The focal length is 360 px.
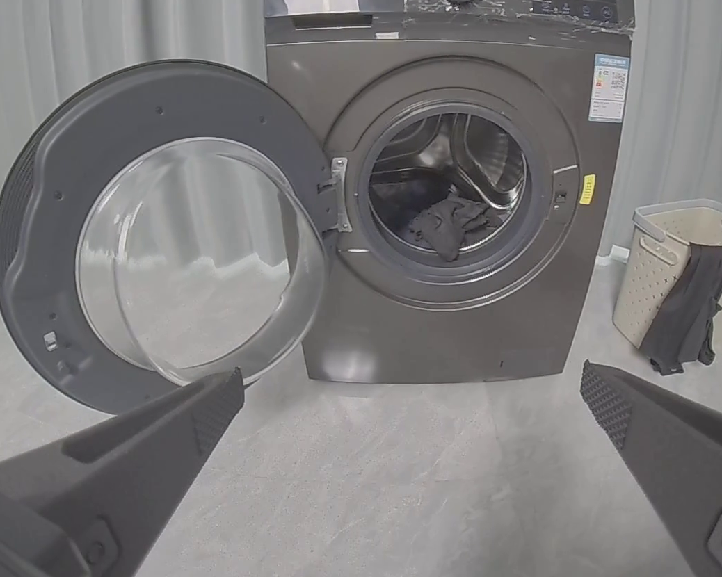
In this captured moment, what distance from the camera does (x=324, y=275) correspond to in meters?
0.472

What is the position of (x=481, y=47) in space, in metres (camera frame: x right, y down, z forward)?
(0.171, -0.341, 0.420)

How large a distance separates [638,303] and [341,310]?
747 mm

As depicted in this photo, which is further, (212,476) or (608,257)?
(608,257)

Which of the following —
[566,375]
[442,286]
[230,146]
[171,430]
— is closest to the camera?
[171,430]

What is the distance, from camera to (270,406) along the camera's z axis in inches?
32.43

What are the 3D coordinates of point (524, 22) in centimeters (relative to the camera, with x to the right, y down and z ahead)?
(23.3, -37.2, 38.6)

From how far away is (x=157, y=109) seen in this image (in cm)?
31.4

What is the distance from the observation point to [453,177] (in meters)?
0.842

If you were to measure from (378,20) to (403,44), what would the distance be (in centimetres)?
5.1

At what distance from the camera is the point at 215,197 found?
40.7 centimetres

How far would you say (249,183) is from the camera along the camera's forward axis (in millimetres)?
431

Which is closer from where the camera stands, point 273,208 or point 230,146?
point 230,146

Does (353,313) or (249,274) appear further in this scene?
(353,313)

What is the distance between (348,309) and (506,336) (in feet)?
1.085

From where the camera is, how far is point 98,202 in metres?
0.313

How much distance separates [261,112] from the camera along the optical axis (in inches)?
15.68

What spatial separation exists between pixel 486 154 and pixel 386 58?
43.7cm

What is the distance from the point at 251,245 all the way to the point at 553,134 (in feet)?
1.615

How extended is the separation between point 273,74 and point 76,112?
0.306m

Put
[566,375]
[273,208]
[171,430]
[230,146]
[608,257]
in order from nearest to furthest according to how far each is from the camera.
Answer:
[171,430] < [230,146] < [273,208] < [566,375] < [608,257]

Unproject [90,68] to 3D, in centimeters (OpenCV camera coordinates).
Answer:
(-95.0, -66.6, 91.6)

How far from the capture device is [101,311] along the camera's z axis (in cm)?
34.9
